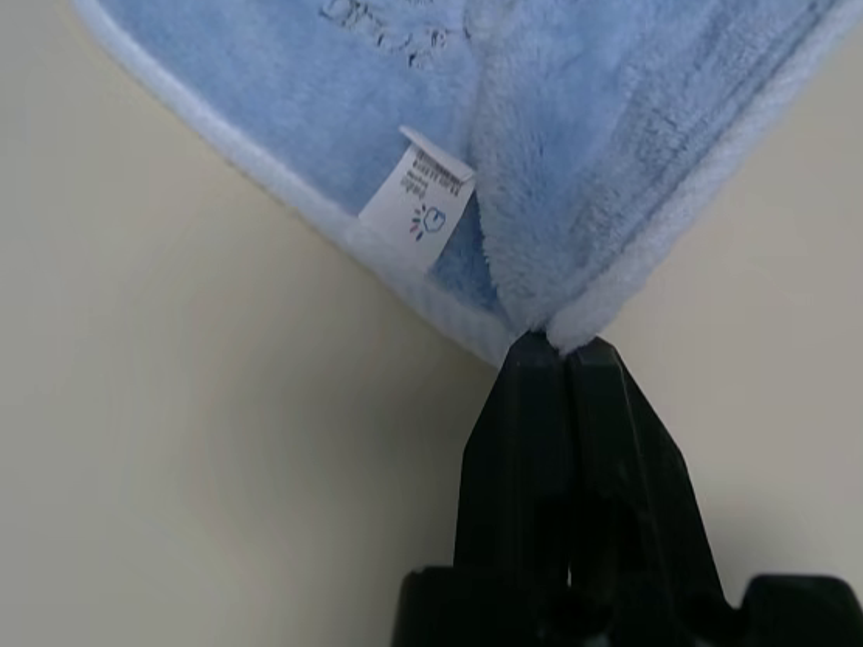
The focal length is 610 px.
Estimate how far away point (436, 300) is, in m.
0.14
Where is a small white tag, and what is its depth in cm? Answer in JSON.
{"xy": [415, 199], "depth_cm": 13.8}
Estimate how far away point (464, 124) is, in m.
0.14
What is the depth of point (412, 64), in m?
0.15
